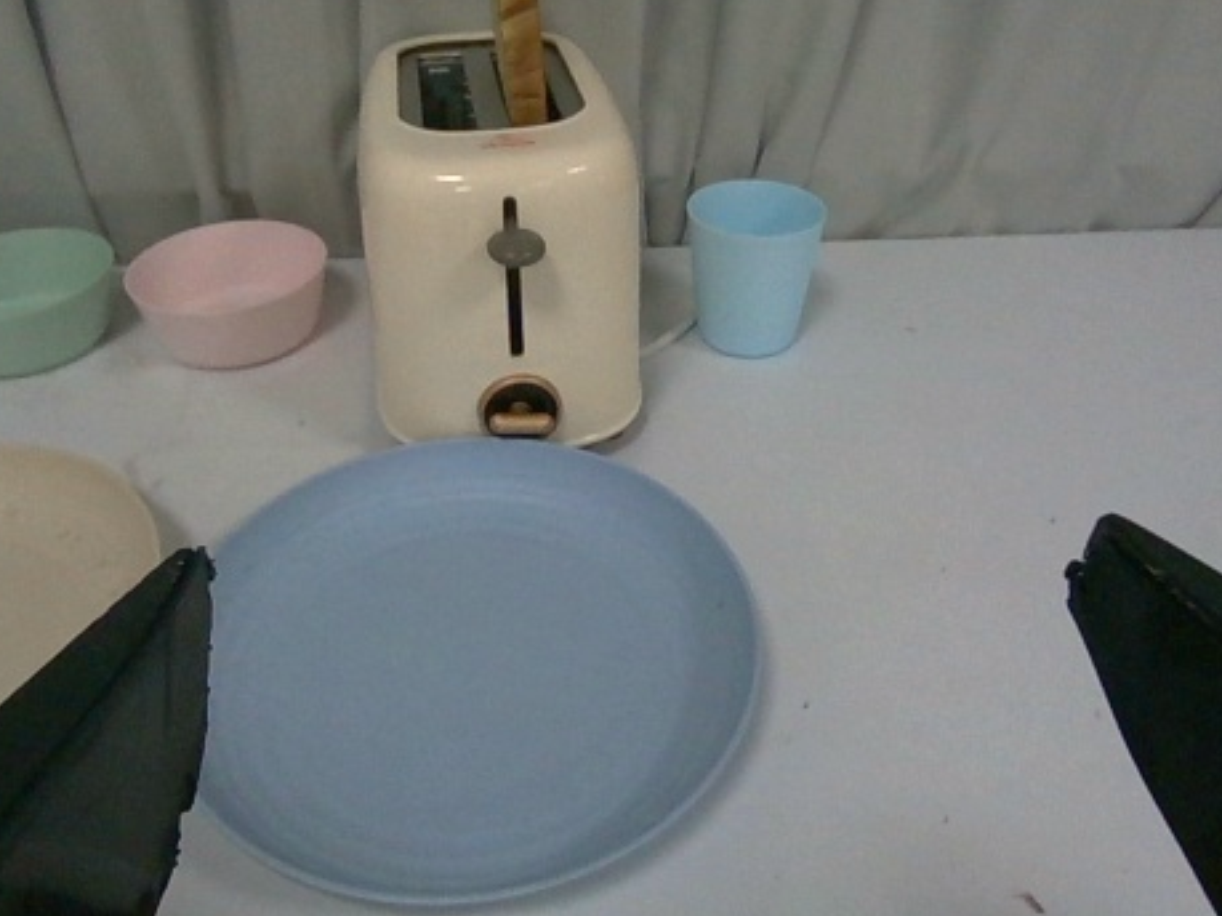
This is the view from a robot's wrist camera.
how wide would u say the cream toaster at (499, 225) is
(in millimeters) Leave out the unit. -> 129
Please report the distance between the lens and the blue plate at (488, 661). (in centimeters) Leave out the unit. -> 42.1
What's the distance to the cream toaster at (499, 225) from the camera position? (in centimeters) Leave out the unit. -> 46.1
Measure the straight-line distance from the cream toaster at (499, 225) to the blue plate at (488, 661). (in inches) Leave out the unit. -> 7.1
